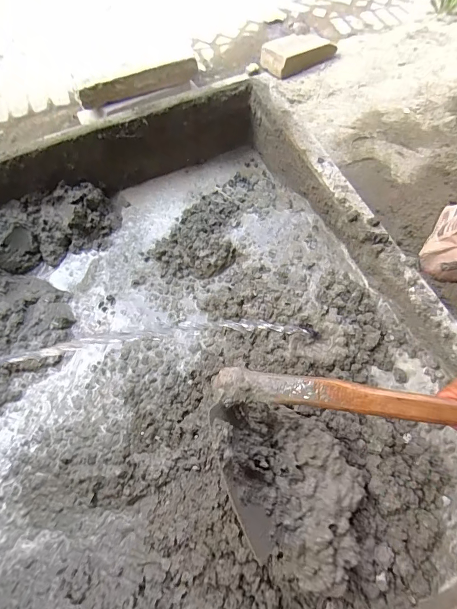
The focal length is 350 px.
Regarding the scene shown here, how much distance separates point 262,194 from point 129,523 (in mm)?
905

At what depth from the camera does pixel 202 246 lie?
3.173 ft

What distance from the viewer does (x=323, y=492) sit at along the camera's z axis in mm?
575

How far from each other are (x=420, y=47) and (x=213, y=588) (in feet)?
8.230

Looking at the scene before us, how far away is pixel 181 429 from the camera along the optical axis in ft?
2.568

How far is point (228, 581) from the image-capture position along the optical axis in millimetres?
637

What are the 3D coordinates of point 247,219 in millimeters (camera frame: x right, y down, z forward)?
(52, -236, 980)

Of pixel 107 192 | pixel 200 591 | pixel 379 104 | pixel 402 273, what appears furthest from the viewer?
pixel 379 104

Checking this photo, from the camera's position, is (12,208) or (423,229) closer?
(12,208)

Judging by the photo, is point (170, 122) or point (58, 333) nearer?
point (58, 333)

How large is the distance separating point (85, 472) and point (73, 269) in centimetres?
57.6

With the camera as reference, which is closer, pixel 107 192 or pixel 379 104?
pixel 107 192

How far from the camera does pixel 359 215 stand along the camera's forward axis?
82.9 centimetres

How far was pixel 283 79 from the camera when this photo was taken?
1850 mm

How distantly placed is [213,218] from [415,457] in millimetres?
769

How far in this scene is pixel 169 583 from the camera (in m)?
0.675

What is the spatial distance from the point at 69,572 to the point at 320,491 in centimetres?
56.1

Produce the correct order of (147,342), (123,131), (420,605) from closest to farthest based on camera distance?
(420,605) < (147,342) < (123,131)

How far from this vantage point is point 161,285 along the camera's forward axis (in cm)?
101.4

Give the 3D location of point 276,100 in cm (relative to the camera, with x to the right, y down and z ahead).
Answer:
(14.0, -60.0, 103.6)

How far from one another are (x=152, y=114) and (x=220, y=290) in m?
0.577

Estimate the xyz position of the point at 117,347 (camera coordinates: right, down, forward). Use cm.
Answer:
(-29.3, 11.4, 92.9)

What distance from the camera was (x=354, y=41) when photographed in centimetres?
201.4
